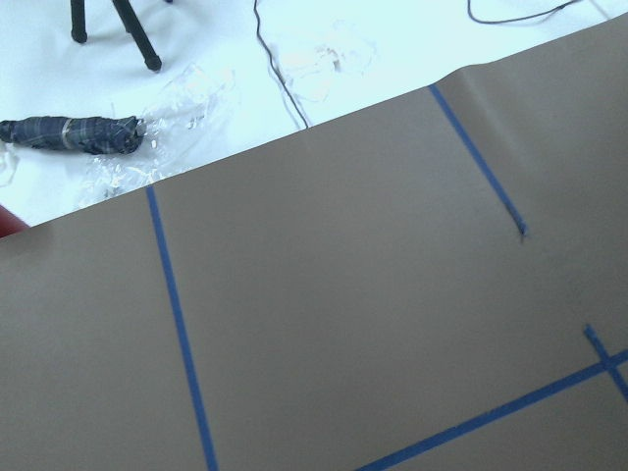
more distant of the spot at <260, 381> / the spot at <120, 48>: The spot at <120, 48>
the spot at <555, 439> depth: 17.5 inches
the spot at <119, 348> depth: 19.8 inches
nearer the camera, the spot at <64, 142> or the spot at <521, 245>: The spot at <521, 245>
straight-line distance the spot at <120, 48> to the spot at <64, 142>: 9.3 inches
